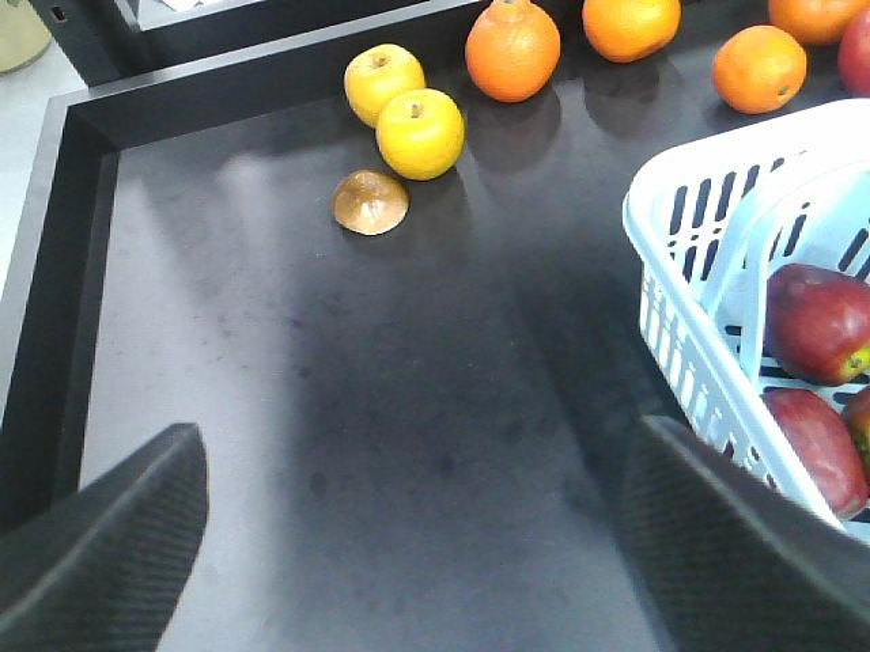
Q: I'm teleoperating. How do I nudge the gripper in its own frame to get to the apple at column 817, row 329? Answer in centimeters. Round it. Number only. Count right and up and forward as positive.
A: +26, -11, +29
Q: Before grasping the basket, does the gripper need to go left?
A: no
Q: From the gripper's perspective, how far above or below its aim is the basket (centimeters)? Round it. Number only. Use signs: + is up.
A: +1
